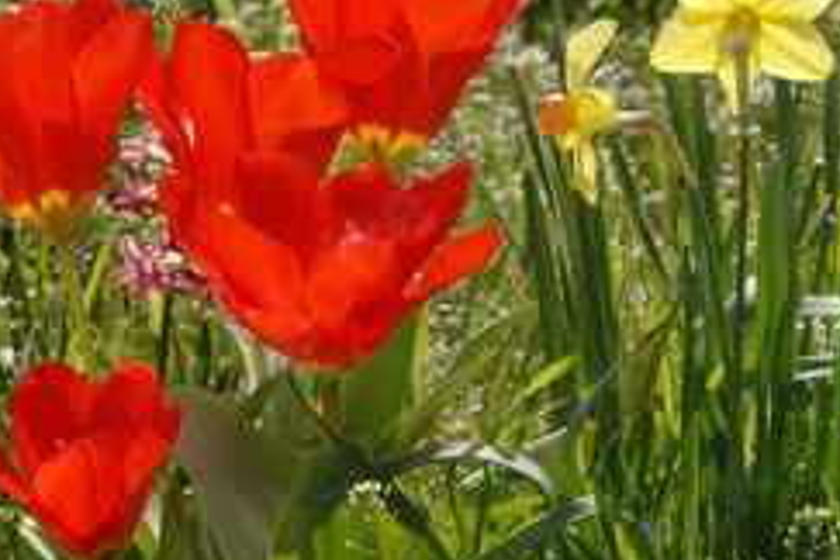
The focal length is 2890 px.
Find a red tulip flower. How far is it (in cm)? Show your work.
Pixel: (330, 254)
Opposite edges: (184, 250), (492, 254)
Apparent span = sqrt((492 - 184)**2 + (254 - 250)**2) = 308 px
Physical span ~ 9.3 cm
Depth = focal length * physical span / apparent span = 2890 * 9.3 / 308 = 87.3 cm
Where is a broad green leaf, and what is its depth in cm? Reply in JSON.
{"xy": [233, 485], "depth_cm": 95.9}
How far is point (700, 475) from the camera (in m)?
0.997
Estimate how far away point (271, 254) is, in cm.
86.3
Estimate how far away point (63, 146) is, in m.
0.937
